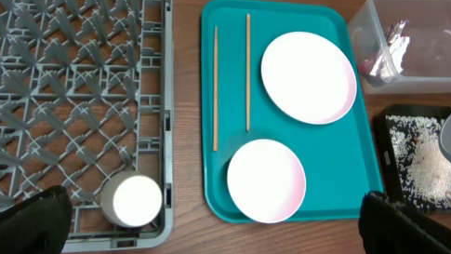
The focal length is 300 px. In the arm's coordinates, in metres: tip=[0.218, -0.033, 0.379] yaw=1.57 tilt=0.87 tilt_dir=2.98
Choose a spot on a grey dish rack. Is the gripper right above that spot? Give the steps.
Grey dish rack: at (46, 113)
Spot straight below the gripper: (170, 216)
Error right in the image: about -0.181 m
Error up in the image: about 0.135 m
Image right, in the arm's axes = (cos(yaw), sin(yaw)) = (cos(1.57), sin(1.57)) = (0.001, 1.000)
Image up, in the arm's axes = (-sin(yaw), cos(yaw)) = (-1.000, 0.001)
Move = error right * image right + error up * image up = -0.181 * (0.001, 1.000) + 0.135 * (-1.000, 0.001) = (-0.135, -0.181) m
Goal = tip + move = (0.218, -0.033) + (-0.135, -0.181) = (0.083, -0.214) m
Length of the move = sqrt((-0.135)^2 + (-0.181)^2) = 0.226 m
Lined up (within 0.02 m)? 0.226 >= 0.02, so no
